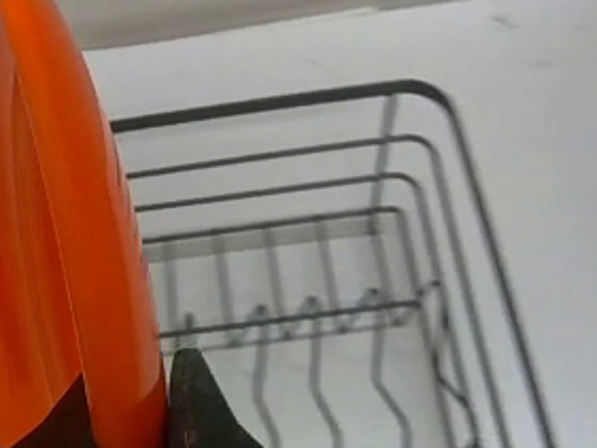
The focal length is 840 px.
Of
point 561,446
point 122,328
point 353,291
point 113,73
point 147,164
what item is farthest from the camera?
point 113,73

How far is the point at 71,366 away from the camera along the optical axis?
190 millimetres

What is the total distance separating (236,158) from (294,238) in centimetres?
6.9

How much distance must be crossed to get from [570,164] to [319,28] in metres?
0.189

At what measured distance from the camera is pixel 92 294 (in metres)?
0.102

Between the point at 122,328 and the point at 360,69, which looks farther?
the point at 360,69

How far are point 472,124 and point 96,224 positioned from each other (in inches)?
18.67

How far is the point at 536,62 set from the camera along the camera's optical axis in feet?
1.892

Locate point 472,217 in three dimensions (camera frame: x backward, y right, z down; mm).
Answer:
(-522, 102, -3)

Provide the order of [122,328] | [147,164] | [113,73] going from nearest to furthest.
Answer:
[122,328] → [147,164] → [113,73]

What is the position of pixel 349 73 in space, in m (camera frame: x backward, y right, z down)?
(-0.576, 0.032, -0.100)

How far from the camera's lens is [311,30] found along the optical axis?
59.6cm

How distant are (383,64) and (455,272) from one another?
158mm

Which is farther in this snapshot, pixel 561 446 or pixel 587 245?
pixel 587 245

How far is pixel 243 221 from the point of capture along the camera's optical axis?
523 mm

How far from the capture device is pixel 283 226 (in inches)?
20.50

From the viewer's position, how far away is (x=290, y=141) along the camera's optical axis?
55.1cm

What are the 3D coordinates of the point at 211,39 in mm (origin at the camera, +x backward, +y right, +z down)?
(-595, -62, -130)

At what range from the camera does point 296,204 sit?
0.528m

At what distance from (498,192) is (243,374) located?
19.2cm

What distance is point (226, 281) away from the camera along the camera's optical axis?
1.647 ft

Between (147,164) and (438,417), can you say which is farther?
(147,164)

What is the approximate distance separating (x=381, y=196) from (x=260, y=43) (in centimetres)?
14.6
